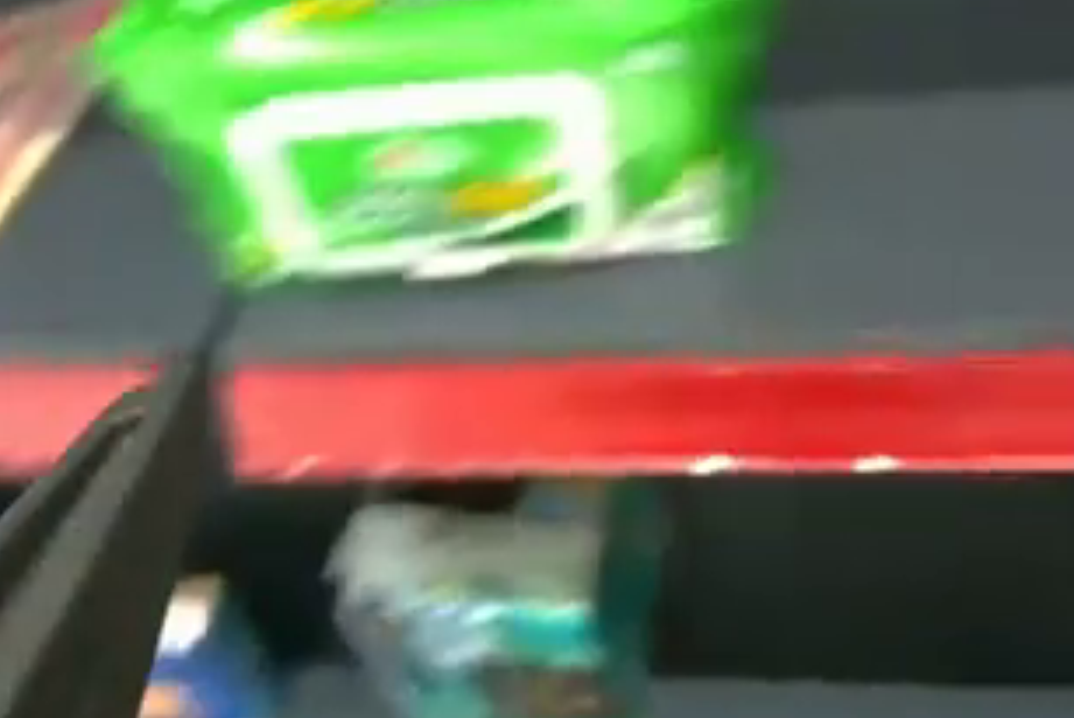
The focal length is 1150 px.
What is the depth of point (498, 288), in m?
0.40
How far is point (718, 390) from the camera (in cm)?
37.1
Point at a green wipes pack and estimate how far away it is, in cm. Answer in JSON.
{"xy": [442, 103], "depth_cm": 34.6}
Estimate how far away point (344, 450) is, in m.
0.40
